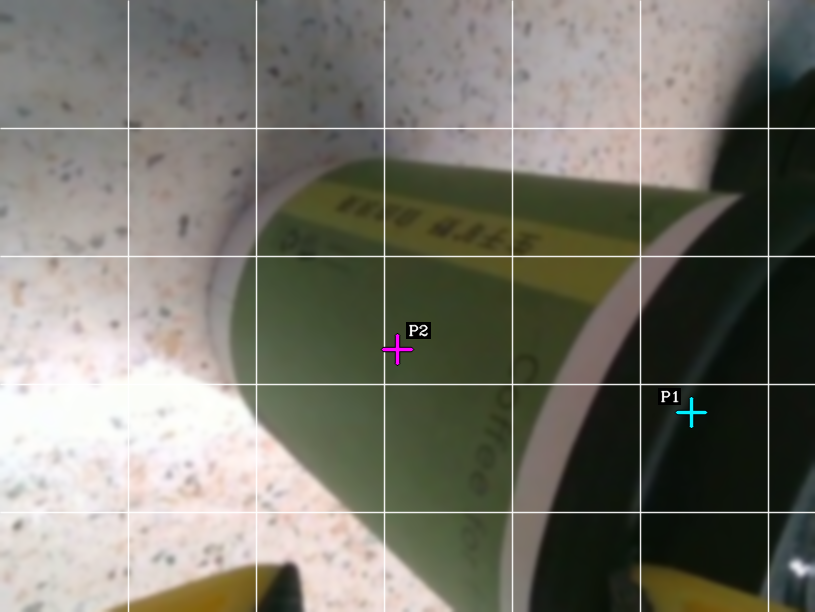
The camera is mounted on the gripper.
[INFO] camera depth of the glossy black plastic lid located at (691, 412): 9 centimetres
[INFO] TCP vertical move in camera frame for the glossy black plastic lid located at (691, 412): Up
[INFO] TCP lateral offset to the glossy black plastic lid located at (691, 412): Right: 3 centimetres
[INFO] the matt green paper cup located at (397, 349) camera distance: 12 centimetres
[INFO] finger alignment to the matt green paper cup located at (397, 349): Left: 1 centimetre and up: 1 centimetre
